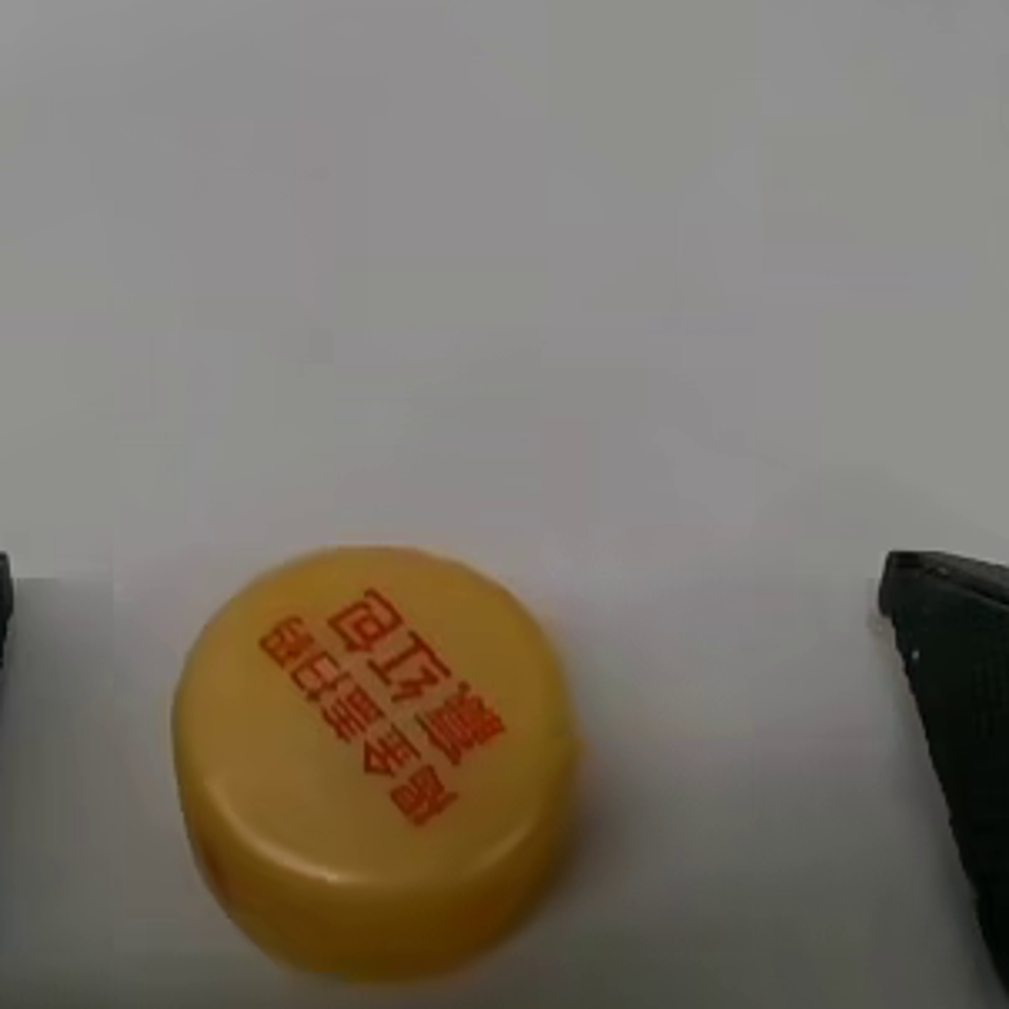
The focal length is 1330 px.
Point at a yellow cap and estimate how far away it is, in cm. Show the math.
Pixel: (375, 746)
Endpoints: (375, 549), (375, 977)
Apparent span = 977 - 549 = 428 px
Actual span ≈ 2.8 cm
Depth = focal length * actual span / apparent span = 1330 * 2.8 / 428 = 8.7 cm
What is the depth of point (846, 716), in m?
0.100
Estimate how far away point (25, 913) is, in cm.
9.3
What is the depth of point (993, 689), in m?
0.085
